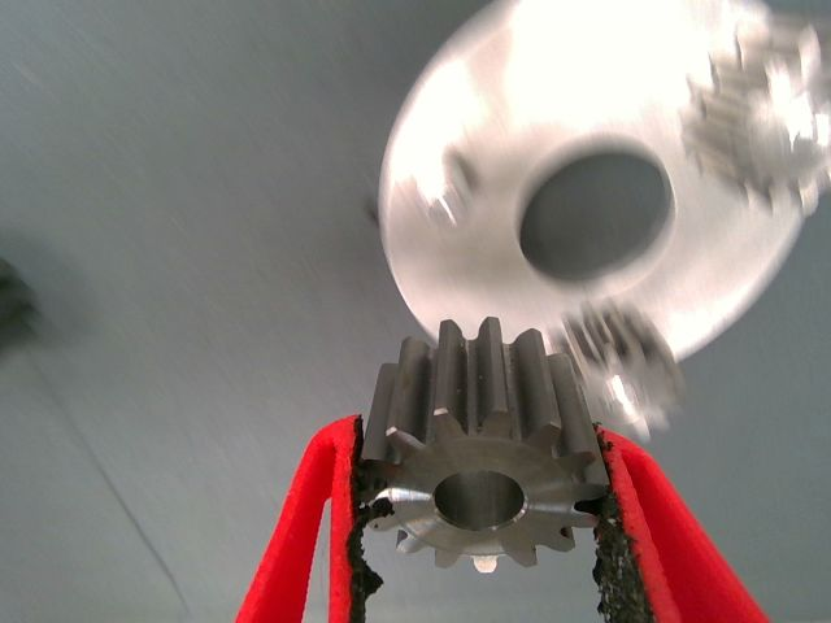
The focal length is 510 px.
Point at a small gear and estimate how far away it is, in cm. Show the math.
Pixel: (481, 457)
Opposite edges: (364, 459), (592, 430)
Span in pixels = sqrt((592 - 364)**2 + (459 - 430)**2) = 230 px
Physical span ~ 3.6 cm
Distance = focal length * physical span / span in pixels = 510 * 3.6 / 230 = 8.0 cm
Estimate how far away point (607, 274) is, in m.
0.18
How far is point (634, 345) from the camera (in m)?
0.17
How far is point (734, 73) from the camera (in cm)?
13.6
